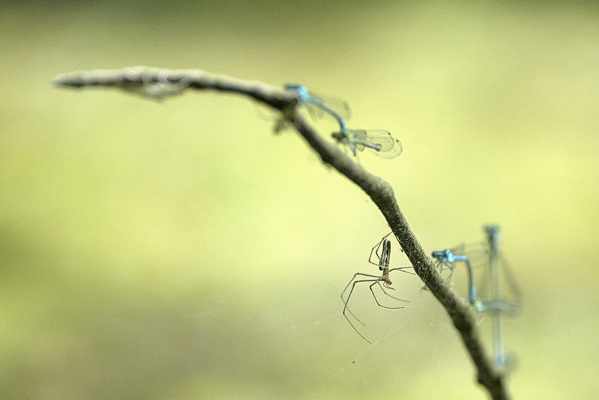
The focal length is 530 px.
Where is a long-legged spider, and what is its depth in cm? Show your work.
Pixel: (375, 280)
Endpoints: (352, 327), (390, 233)
Apparent span = √((390 - 352)² + (327 - 233)²) = 101 px
Actual span ≈ 2.5 cm
Distance from the camera = focal length · actual span / apparent span = 530 · 2.5 / 101 = 13.1 cm
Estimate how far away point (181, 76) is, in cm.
9.0
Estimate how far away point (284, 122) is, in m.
0.092
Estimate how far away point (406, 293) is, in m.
0.133
